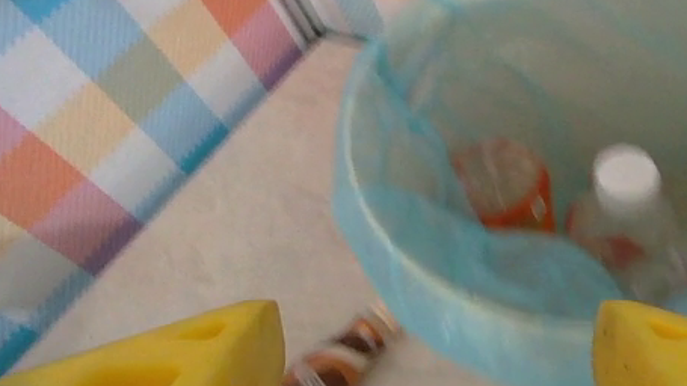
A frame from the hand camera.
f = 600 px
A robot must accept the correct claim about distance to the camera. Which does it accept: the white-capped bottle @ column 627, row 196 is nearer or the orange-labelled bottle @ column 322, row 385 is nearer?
The white-capped bottle is nearer.
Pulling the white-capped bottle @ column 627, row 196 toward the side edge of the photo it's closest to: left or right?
Right.
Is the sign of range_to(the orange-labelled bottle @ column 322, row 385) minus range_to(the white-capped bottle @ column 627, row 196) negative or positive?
Positive.
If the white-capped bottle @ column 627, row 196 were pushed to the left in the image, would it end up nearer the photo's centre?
Yes.
